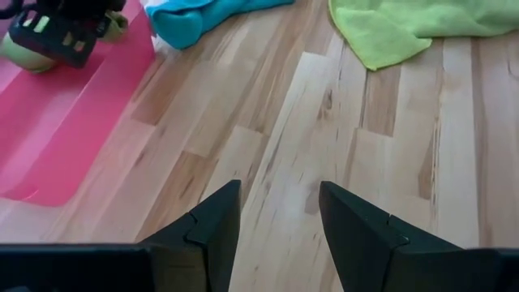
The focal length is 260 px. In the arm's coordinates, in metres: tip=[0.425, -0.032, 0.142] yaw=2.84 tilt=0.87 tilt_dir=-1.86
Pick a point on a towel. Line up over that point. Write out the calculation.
Towel: at (388, 27)
Spot straight below the gripper: (276, 251)
Offset right in the picture ≈ 0.156 m
Offset up in the picture ≈ 0.276 m
Picture right, in the arm's axes = (cos(yaw), sin(yaw)) = (cos(2.84), sin(2.84)) = (-0.955, 0.297)
Picture up, in the arm's axes = (-sin(yaw), cos(yaw)) = (-0.297, -0.955)
Move = offset right × picture right + offset up × picture up = 0.156 × (-0.955, 0.297) + 0.276 × (-0.297, -0.955) = (-0.231, -0.217) m
Goal = tip + move = (0.425, -0.032) + (-0.231, -0.217) = (0.194, -0.249) m
Distance to move = √((-0.231)² + (-0.217)²) = 0.317 m
Lined up to begin with (within 0.02 m)? 0.317 ≥ 0.02, so no
